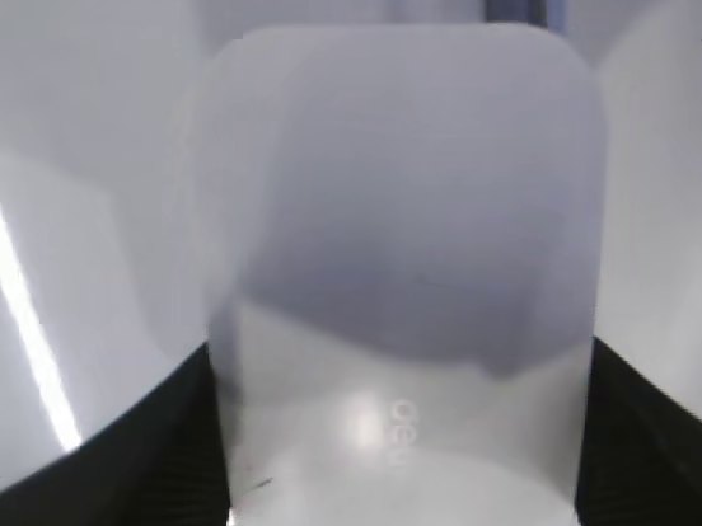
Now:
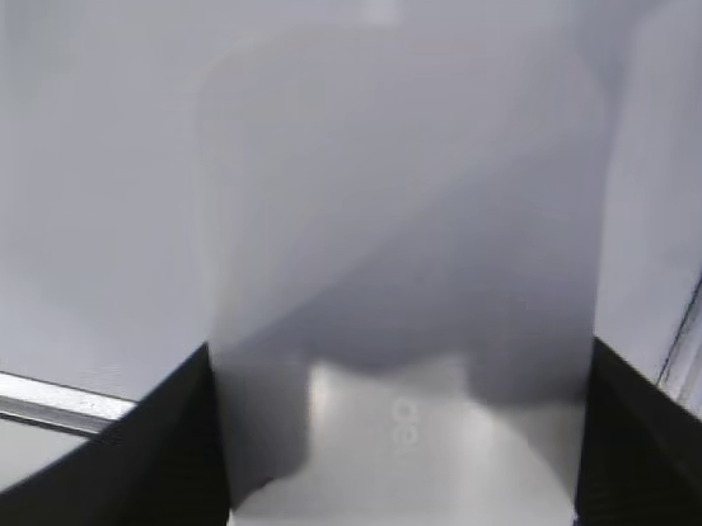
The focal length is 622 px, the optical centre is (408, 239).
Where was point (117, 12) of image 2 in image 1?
out of view
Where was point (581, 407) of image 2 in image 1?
on the gripper
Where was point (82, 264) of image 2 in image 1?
out of view
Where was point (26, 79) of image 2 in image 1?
out of view
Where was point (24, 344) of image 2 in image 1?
out of view
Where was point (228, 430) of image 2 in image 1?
on the gripper
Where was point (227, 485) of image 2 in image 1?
on the gripper
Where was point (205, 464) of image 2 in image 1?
on the gripper
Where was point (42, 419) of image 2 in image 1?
out of view
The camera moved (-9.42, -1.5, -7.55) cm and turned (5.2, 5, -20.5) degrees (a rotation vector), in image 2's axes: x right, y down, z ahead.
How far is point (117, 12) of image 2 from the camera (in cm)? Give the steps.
In image 1: out of view, so can't triangulate
Estimated depth: about 21.2 cm
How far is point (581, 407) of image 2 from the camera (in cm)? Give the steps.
In image 1: it moves with the camera, so can't triangulate
Estimated depth: about 10.5 cm
